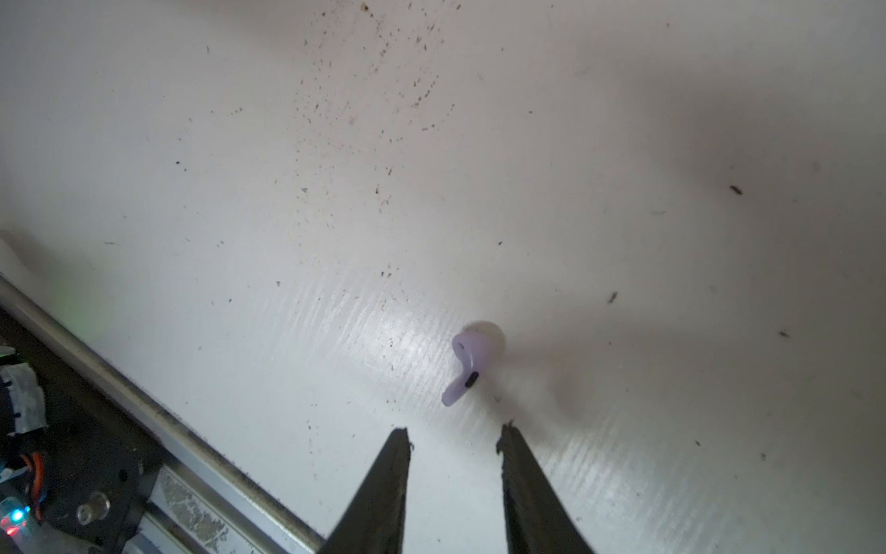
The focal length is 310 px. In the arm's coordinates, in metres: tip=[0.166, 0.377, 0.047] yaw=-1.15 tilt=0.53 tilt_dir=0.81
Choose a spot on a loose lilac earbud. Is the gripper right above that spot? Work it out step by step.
Loose lilac earbud: pixel (467, 361)
Going straight down, the gripper lands at: (470, 398)
Offset right in the picture ≈ 0.001 m
Offset up in the picture ≈ 0.018 m
Picture right, in the arm's axes = (cos(yaw), sin(yaw)) = (cos(-1.15), sin(-1.15)) = (0.408, -0.913)
Picture up, in the arm's axes = (-sin(yaw), cos(yaw)) = (0.913, 0.408)
Move = offset right × picture right + offset up × picture up = 0.001 × (0.408, -0.913) + 0.018 × (0.913, 0.408) = (0.017, 0.006) m
New position = tip + move = (0.166, 0.377) + (0.017, 0.006) = (0.183, 0.383) m
Distance to move = √(0.017² + 0.006²) = 0.018 m
Lined up (within 0.02 m)? 0.018 < 0.02, so yes
